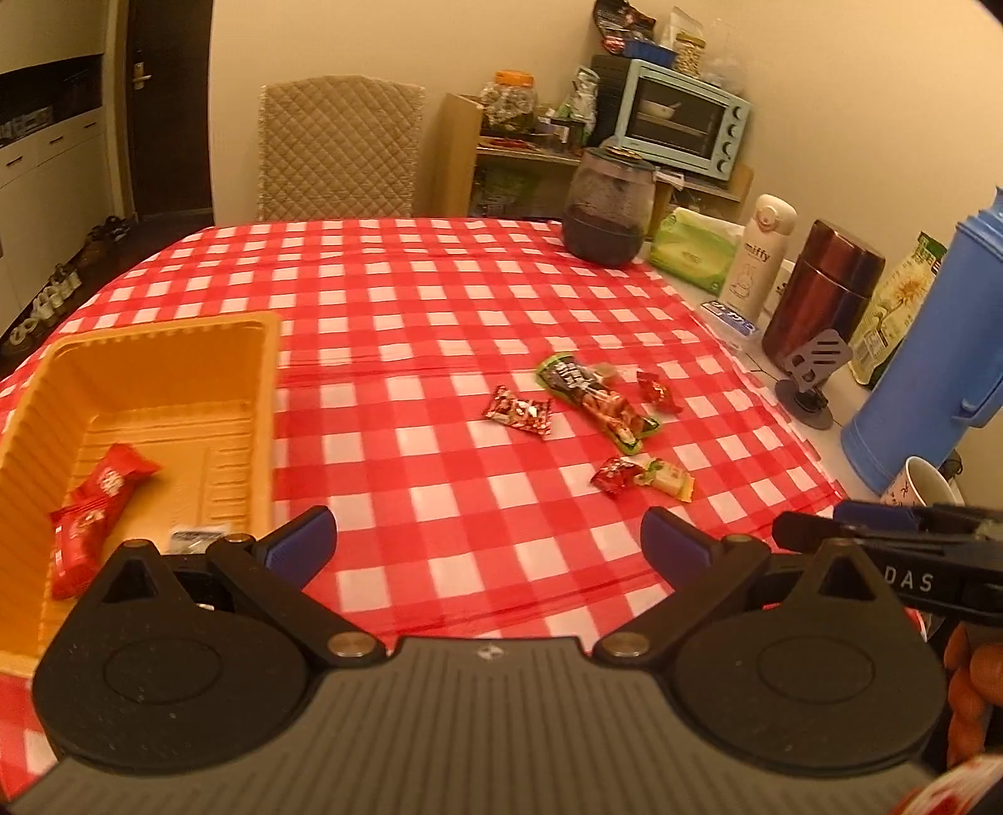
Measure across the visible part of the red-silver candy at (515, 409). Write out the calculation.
Actual size ≈ 5.0 cm
Edges: (491, 401), (550, 422)
Size in pixels = √((550 - 491)² + (422 - 401)²) = 63 px
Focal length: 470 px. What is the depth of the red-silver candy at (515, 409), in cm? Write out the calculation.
Depth = focal length × actual size / size in pixels = 470 × 5.0 / 63 = 37.3 cm
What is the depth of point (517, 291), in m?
0.54
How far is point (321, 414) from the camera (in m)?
0.34
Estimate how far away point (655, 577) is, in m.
0.28
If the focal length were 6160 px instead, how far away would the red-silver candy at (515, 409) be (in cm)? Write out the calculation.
Depth = focal length × actual size / size in pixels = 6160 × 5.0 / 63 = 488.9 cm
